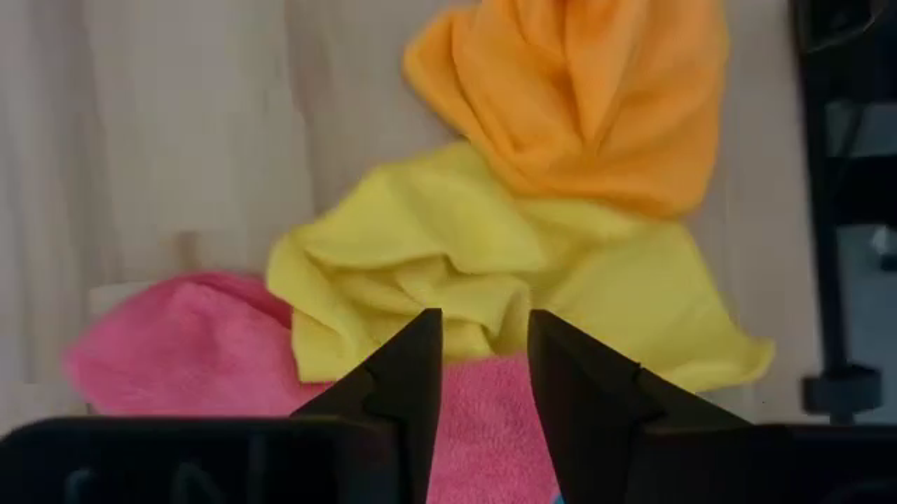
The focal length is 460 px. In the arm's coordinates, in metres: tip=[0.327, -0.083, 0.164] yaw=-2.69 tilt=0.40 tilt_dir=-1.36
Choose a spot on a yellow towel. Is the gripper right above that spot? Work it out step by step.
Yellow towel: pixel (422, 266)
Going straight down, the gripper lands at: (441, 299)
Error right in the image ≈ -0.013 m
Error up in the image ≈ 0.020 m
Image right, in the arm's axes = (cos(yaw), sin(yaw)) = (cos(-2.69), sin(-2.69)) = (-0.900, -0.436)
Image up, in the arm's axes = (-sin(yaw), cos(yaw)) = (0.436, -0.900)
Move = error right × image right + error up × image up = -0.013 × (-0.900, -0.436) + 0.020 × (0.436, -0.900) = (0.020, -0.012) m
Goal = tip + move = (0.327, -0.083) + (0.020, -0.012) = (0.347, -0.095) m
Length of the move = √(0.020² + (-0.012)²) = 0.023 m
Lined up (within 0.02 m)? 0.023 ≥ 0.02, so no
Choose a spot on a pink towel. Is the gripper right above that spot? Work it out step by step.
Pink towel: pixel (477, 422)
Going straight down, the gripper lands at: (441, 299)
Error right in the image ≈ 0.013 m
Error up in the image ≈ -0.058 m
Image right, in the arm's axes = (cos(yaw), sin(yaw)) = (cos(-2.69), sin(-2.69)) = (-0.900, -0.436)
Image up, in the arm's axes = (-sin(yaw), cos(yaw)) = (0.436, -0.900)
Move = error right × image right + error up × image up = 0.013 × (-0.900, -0.436) + (-0.058) × (0.436, -0.900) = (-0.037, 0.047) m
Goal = tip + move = (0.327, -0.083) + (-0.037, 0.047) = (0.290, -0.036) m
Length of the move = √((-0.037)² + 0.047²) = 0.060 m
Lined up (within 0.02 m)? 0.060 ≥ 0.02, so no
